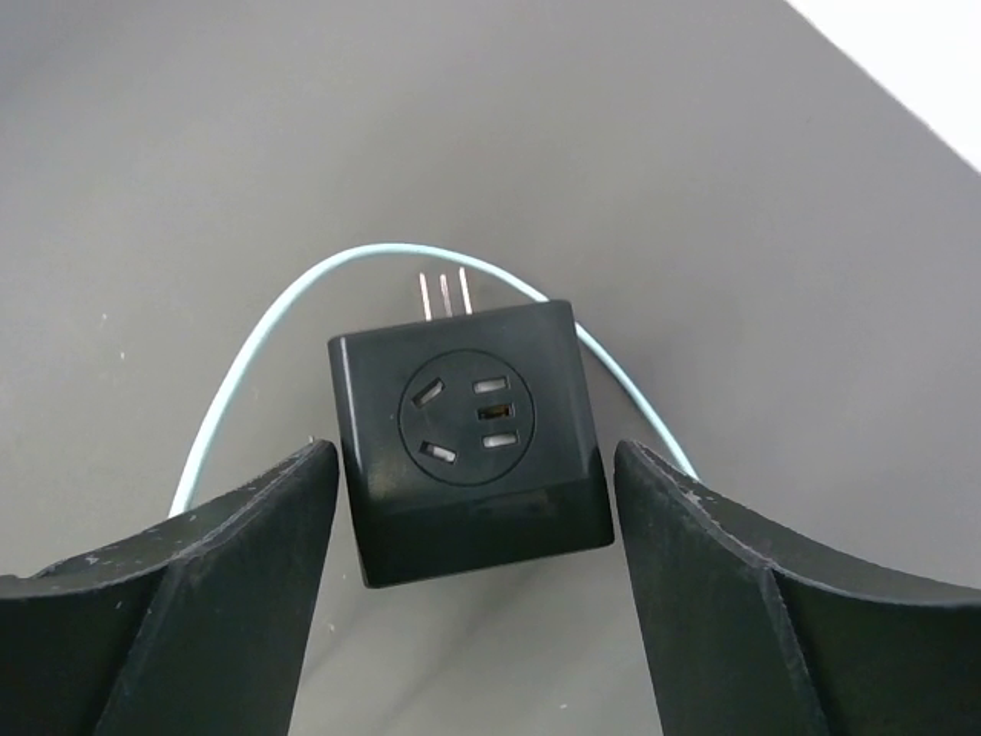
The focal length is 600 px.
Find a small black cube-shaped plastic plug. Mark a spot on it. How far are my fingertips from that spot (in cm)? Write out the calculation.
Where the fingertips would meet: pixel (475, 454), depth ≈ 14.9 cm
Small black cube-shaped plastic plug: pixel (475, 466), depth ≈ 13.5 cm
Forward = object depth - fingertip depth = 13.5 - 14.9 = -1.4 cm
Right of the fingertips ≈ 0.0 cm
Down from the fingertips ≈ 0.1 cm
Total distance = sqrt(forward^2 + right^2 + down^2) = sqrt((-1.4)^2 + 0.0^2 + 0.1^2) = 1.4 cm
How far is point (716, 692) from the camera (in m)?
0.084
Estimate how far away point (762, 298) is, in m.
0.205
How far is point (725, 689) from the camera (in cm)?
8.1
